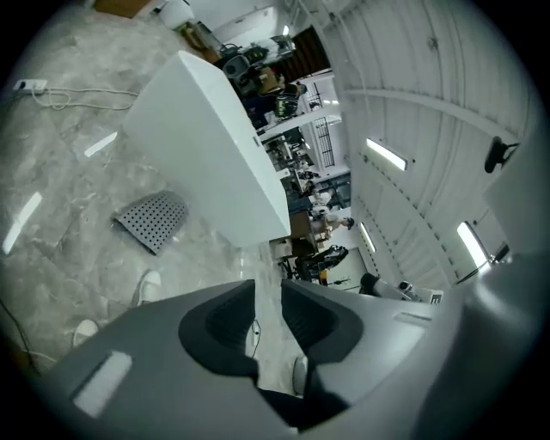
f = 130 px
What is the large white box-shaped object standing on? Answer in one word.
Floor
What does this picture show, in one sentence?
A tilted fisheye view past a gripper's dark fingers shows a workshop-like room with a large white box-shaped object, a grey perforated item on a shiny floor, and people and equipment in the background.
What depth would a depth sensor at the camera report for the mat at 154,221? A rough figure will do. Reply in plain English.
Depth: 0.5 m.
Is point 265,304 more than 3 m from where the picture was taken? True or false?
false
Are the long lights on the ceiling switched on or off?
Switched on
